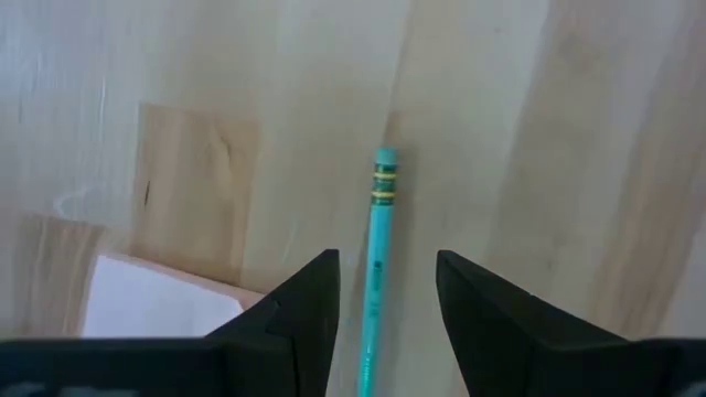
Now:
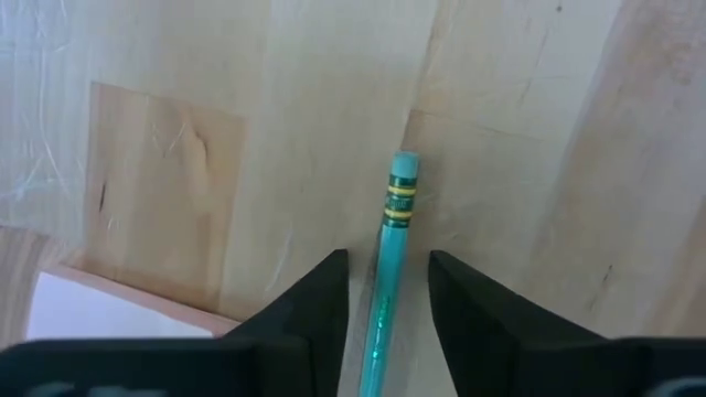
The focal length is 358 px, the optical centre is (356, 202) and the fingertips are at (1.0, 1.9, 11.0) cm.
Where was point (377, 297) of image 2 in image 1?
[371, 264]
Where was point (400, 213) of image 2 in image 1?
[385, 193]
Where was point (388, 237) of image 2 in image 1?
[376, 214]
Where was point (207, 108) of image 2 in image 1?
[229, 119]
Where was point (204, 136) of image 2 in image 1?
[227, 140]
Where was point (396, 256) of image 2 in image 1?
[384, 229]
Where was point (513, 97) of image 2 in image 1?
[467, 97]
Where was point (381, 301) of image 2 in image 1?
[375, 267]
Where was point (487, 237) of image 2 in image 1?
[454, 209]
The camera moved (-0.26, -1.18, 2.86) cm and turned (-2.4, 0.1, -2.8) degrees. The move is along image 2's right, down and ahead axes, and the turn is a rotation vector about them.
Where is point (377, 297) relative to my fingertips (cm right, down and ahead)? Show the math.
In image 1: (371, 264)
Lens distortion: small
Without the rotation = (371, 264) rotated by (2.4, -0.1, 2.8) degrees = (368, 249)
Parallax in y = 249 - 297 = -48 px
Pixels from centre = 249 - 202 = 47 px
Depth = (focal length · move down - pixels from centre · move ahead) / parallax = (358 · (-1.18) - 47 · 2.86) / (-48) = (-422.44 - 134.42) / (-48) = -556.86 / (-48) = 11.6 cm
Right of the camera = (x - centre x) · depth / focal length = (377 - 356) · 11.6 / 358 = 0.7 cm
Down from the camera = (y - centre y) · depth / focal length = (297 - 202) · 11.6 / 358 = 3.1 cm
From the fingertips = (right, down, depth) - fingertips = (0.7, 3.1, 11.6) - (1.0, 1.9, 11.0) = (-0.3, 1.2, 0.6) cm
Between the fingers? maybe
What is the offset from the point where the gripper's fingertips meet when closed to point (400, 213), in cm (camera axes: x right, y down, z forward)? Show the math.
In image 1: (385, 193)
Lens distortion: small
Without the rotation = (385, 193) rotated by (2.4, -0.1, 2.8) degrees = (385, 179)
Parallax in y = 179 - 213 = -34 px
Pixels from centre = 179 - 202 = -23 px
Depth = (focal length · move down - pixels from centre · move ahead) / parallax = (358 · (-1.18) - (-23) · 2.86) / (-34) = (-422.44 - (-65.78)) / (-34) = -356.66 / (-34) = 10.5 cm
Right of the camera = (x - centre x) · depth / focal length = (400 - 356) · 10.5 / 358 = 1.3 cm
Down from the camera = (y - centre y) · depth / focal length = (213 - 202) · 10.5 / 358 = 0.3 cm
From the fingertips = (right, down, depth) - fingertips = (1.3, 0.3, 10.5) - (1.0, 1.9, 11.0) = (0.3, -1.6, -0.5) cm
Between the fingers? maybe
